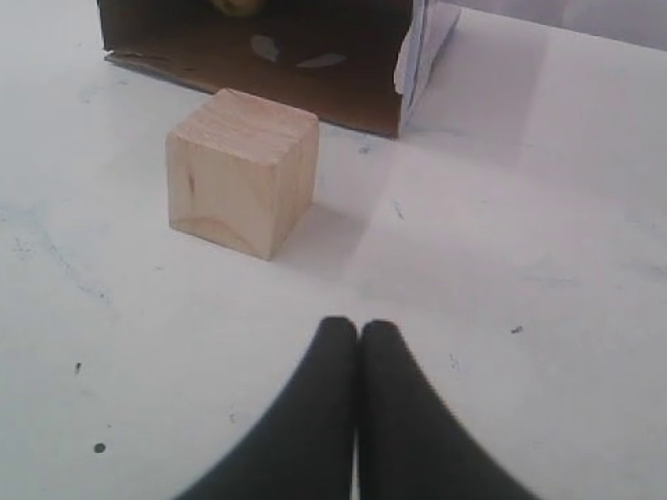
Which is the far one, pixel x=405, y=319 or pixel x=545, y=33?
pixel x=545, y=33
Give the depth of pixel x=174, y=183 relative to the camera.
~35.3 cm
What's the length of the vector from pixel x=405, y=319 to pixel x=638, y=79?
~38.0 cm
What distance is pixel x=253, y=349 from the camera at?
~31.7 cm
Work out how far pixel x=508, y=64 is from the camera's viewpoint.
~57.6 cm
